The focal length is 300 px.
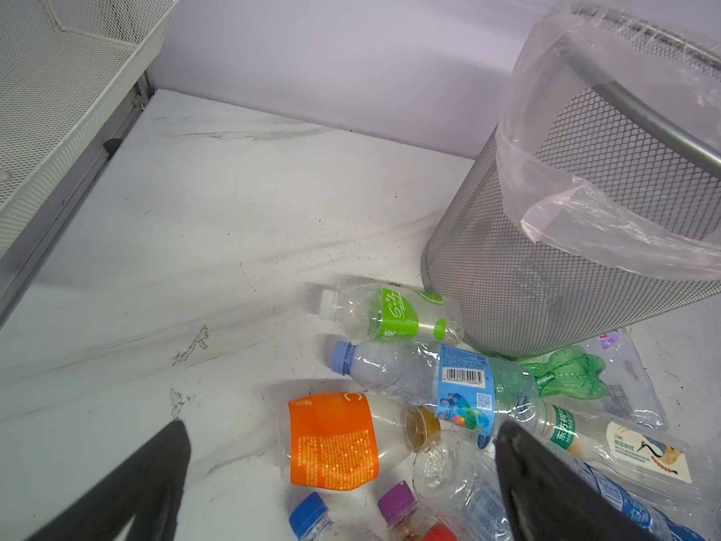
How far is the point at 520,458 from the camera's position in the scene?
86mm

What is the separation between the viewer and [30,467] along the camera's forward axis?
238 millimetres

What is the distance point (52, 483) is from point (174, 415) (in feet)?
0.305

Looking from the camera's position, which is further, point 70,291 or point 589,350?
point 589,350

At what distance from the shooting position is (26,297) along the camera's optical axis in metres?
0.296

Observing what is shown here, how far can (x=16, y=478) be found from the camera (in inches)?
9.14

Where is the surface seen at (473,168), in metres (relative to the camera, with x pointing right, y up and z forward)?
(0.123, 0.105, 0.342)

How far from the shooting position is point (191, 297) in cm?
34.1

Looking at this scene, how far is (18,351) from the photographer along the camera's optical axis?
272 millimetres

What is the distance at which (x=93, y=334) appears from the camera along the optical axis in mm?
296

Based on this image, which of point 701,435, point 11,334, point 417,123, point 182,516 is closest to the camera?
point 182,516

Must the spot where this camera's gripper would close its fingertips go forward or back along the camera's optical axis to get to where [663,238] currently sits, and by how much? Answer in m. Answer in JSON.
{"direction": "forward", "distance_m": 0.102}

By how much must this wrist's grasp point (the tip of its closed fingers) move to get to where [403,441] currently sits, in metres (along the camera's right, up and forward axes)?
(0.049, -0.115, 0.225)

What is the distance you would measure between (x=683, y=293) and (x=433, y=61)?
454mm

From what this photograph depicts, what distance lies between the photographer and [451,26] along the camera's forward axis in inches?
18.81

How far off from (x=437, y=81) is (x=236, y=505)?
2.050 feet

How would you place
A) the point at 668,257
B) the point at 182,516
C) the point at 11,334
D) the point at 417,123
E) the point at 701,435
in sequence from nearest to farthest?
1. the point at 668,257
2. the point at 182,516
3. the point at 11,334
4. the point at 701,435
5. the point at 417,123

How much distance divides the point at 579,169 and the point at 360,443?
0.859ft

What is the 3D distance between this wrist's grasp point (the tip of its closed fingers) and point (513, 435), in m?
0.050

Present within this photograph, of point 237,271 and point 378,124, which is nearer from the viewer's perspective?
point 237,271

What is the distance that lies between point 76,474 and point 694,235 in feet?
1.585

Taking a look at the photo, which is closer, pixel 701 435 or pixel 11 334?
pixel 11 334

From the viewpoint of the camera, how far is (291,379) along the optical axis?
327 mm

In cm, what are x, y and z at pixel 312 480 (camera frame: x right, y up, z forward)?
(-4.0, -16.0, 24.9)

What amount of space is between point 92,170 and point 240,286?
25.9 cm

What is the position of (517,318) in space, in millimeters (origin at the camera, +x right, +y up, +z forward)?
(175, -51, 352)

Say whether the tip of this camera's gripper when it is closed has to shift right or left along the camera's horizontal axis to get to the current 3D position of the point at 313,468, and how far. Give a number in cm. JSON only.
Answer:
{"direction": "left", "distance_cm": 3.3}
